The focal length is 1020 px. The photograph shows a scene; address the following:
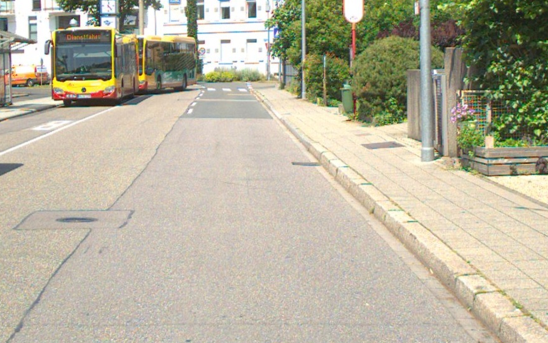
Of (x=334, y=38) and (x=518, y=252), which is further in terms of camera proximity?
(x=334, y=38)

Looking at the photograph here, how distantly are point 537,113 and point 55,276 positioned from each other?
347 inches

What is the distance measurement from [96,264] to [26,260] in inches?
24.8

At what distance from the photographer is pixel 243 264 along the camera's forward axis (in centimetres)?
849

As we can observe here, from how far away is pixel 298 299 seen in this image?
23.7ft

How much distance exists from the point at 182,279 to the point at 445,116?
29.2 ft

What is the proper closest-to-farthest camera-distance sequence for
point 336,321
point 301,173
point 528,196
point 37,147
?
point 336,321
point 528,196
point 301,173
point 37,147

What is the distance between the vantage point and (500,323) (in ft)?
21.4

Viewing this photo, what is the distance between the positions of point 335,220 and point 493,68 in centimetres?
461

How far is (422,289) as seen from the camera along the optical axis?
7.71 metres

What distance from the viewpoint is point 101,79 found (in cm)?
3957

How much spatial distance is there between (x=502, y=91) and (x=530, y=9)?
116cm

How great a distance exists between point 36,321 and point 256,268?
7.72 feet

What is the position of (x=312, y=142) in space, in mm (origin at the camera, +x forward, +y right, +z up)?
(20898, 795, 567)

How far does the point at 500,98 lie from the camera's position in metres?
14.5

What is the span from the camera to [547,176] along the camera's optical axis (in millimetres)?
13430

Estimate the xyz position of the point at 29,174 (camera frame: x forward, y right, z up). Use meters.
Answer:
(15.55, -3.74, -0.05)

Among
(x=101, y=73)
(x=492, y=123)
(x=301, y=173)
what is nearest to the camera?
(x=492, y=123)

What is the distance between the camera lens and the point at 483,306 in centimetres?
687

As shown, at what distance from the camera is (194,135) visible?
2401 centimetres

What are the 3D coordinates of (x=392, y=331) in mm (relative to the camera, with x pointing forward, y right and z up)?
(6420, 728, -938)

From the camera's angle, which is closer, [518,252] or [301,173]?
[518,252]

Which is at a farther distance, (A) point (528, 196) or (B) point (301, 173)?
(B) point (301, 173)
